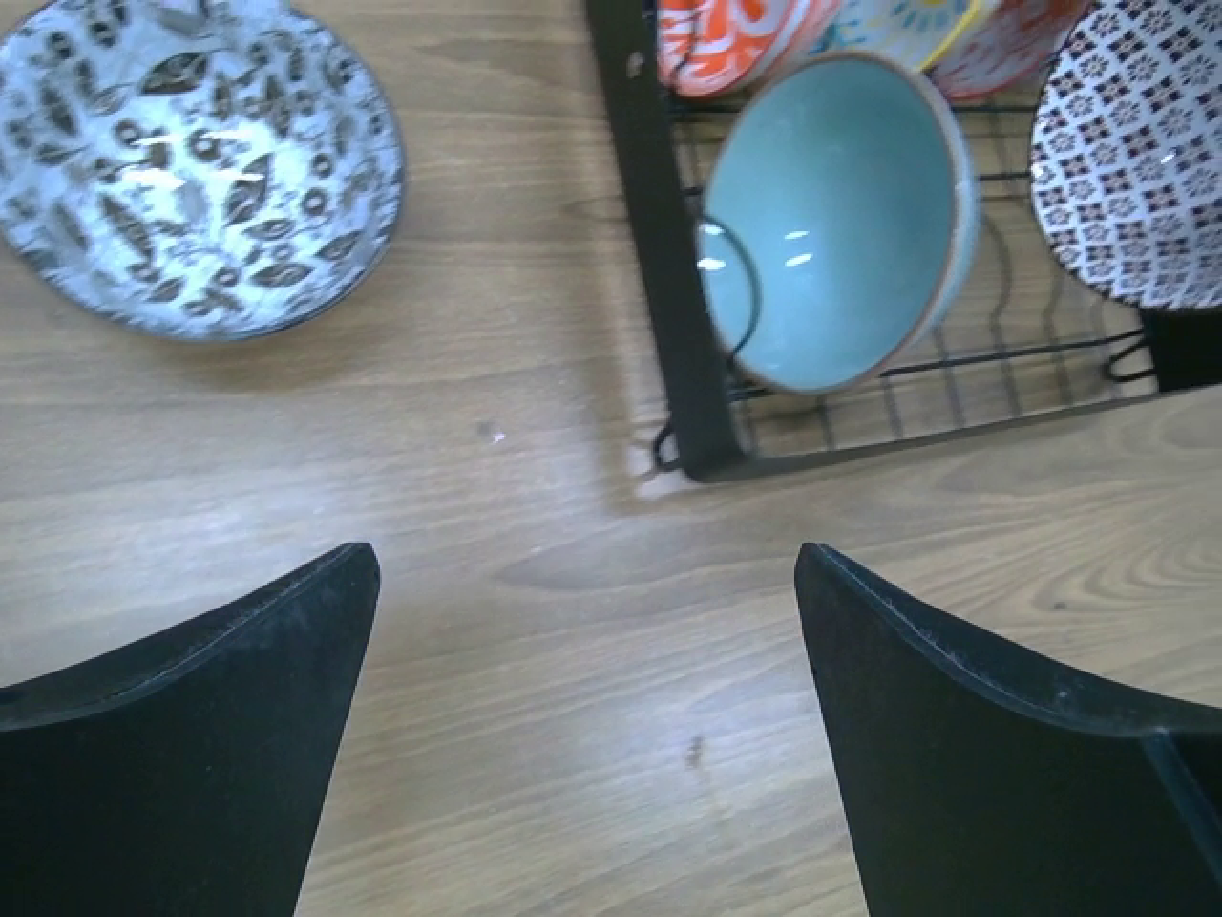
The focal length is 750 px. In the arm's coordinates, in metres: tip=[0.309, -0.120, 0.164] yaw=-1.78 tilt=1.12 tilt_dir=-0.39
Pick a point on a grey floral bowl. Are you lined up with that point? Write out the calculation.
Grey floral bowl: pixel (205, 163)
Where the gripper would land if lowered straight down: (472, 593)
Error right in the picture ≈ -0.103 m
Error up in the picture ≈ 0.149 m
Picture right, in the arm's axes = (cos(yaw), sin(yaw)) = (cos(-1.78), sin(-1.78)) = (-0.208, -0.978)
Picture up, in the arm's axes = (-sin(yaw), cos(yaw)) = (0.978, -0.208)
Move = error right · picture right + error up · picture up = -0.103 · (-0.208, -0.978) + 0.149 · (0.978, -0.208) = (0.167, 0.070) m
Target = tip + move = (0.309, -0.120) + (0.167, 0.070) = (0.476, -0.050) m
Length of the move = √(0.167² + 0.070²) = 0.181 m
Lined up (within 0.02 m)? 0.181 ≥ 0.02, so no
